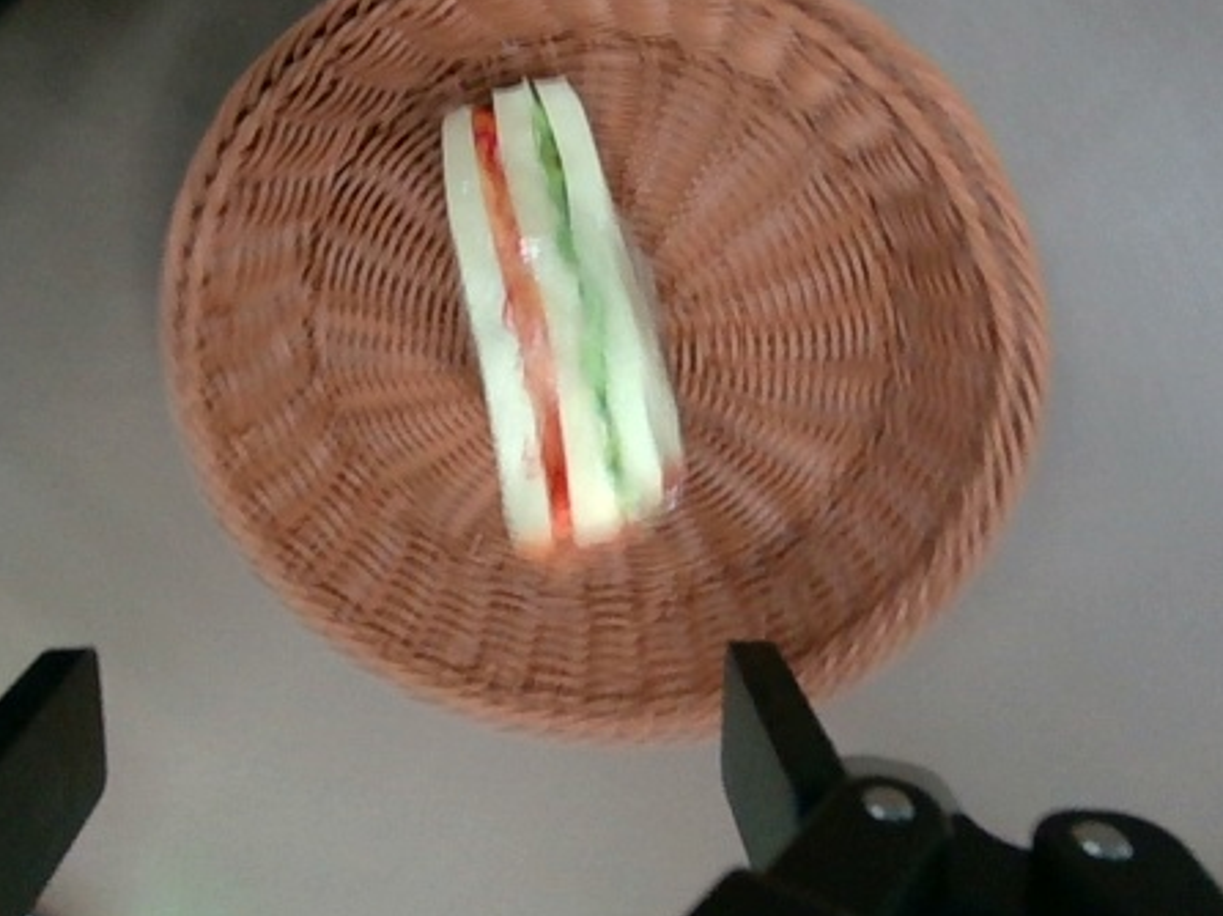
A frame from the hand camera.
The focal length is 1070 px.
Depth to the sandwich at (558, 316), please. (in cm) Somewhere near 31.8 centimetres.
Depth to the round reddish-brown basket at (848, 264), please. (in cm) Somewhere near 37.1 centimetres.
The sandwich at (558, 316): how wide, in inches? 2.2 inches wide.
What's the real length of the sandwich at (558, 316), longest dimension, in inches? Somewhere around 5.9 inches.
